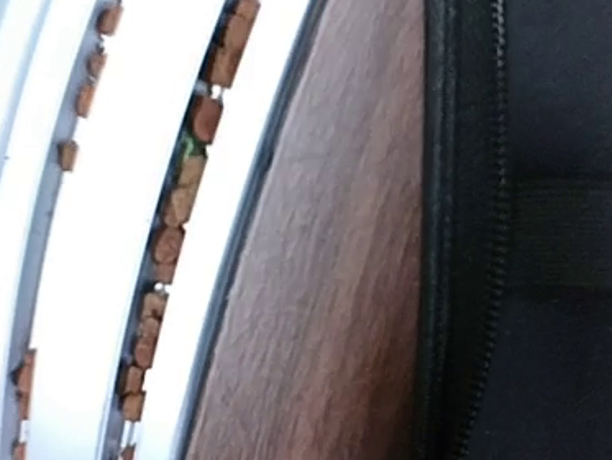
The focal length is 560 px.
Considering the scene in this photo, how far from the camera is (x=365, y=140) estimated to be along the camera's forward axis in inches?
4.51

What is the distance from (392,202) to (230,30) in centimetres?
5.1

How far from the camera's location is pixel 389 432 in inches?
4.72

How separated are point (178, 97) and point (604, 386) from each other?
0.12m

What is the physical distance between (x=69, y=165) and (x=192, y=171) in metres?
0.03

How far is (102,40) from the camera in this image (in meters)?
0.12

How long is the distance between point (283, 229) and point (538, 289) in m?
0.06

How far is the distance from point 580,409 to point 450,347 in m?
0.04

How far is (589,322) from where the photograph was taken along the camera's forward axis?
0.362 feet

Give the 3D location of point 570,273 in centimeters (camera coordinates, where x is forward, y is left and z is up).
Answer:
(11.0, -5.7, -0.9)

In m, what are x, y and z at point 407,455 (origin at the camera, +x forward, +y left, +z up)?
(0.120, -0.023, -0.052)

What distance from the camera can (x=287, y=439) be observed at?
0.400 feet

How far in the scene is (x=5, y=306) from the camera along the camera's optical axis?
0.403ft

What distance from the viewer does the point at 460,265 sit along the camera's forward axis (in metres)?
0.11

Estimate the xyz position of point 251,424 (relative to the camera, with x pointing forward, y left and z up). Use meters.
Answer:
(0.122, 0.013, -0.044)

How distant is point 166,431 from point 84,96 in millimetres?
79

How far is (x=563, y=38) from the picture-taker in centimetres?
10.5

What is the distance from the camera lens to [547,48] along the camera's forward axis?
0.11 meters
